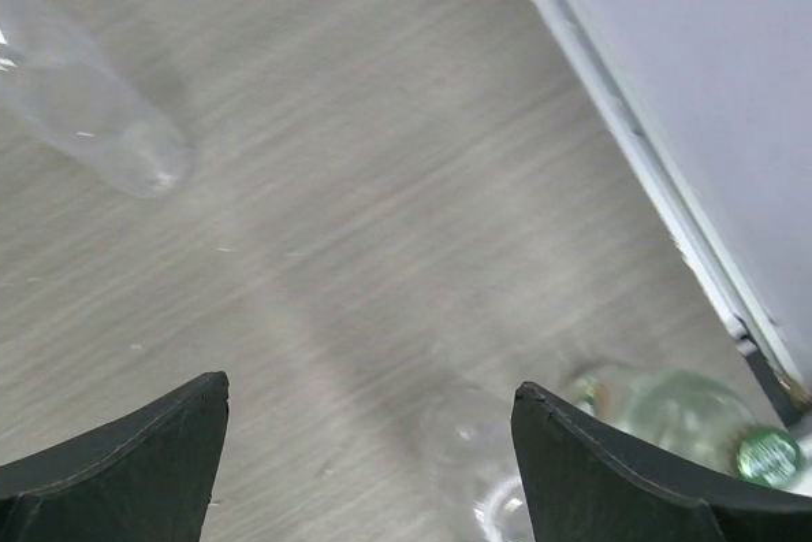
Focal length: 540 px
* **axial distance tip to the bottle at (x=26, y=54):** 15 cm.
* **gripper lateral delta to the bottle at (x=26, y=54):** Left by 15 cm.
